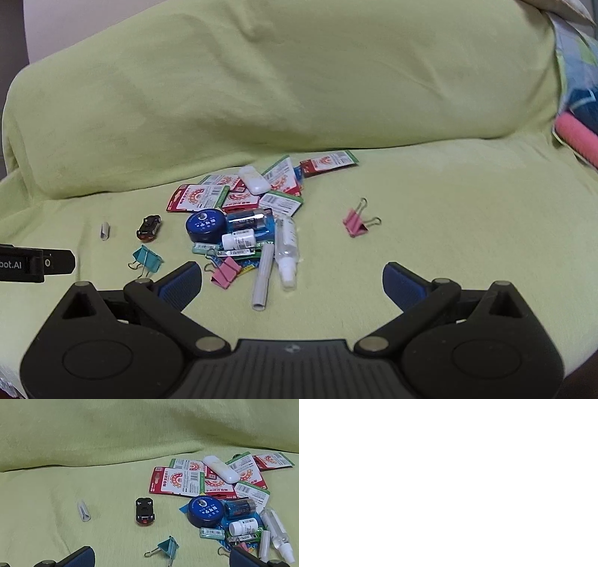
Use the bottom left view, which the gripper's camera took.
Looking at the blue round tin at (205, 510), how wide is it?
~65 millimeters
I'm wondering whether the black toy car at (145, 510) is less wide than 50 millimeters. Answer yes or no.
Yes
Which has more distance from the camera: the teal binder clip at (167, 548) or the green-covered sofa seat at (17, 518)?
The green-covered sofa seat
